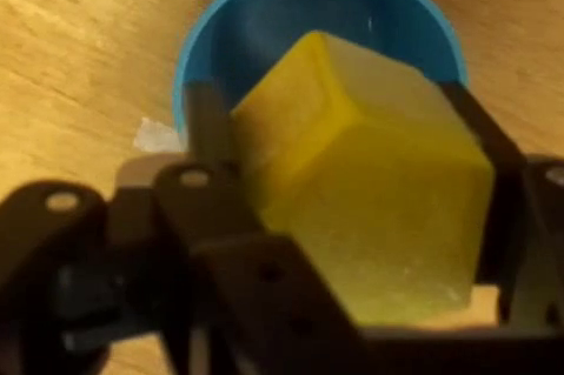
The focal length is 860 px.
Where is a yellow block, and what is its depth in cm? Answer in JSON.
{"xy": [364, 162], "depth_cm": 13.2}
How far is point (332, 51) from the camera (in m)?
0.156
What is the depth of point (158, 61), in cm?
33.0
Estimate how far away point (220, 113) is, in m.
0.151
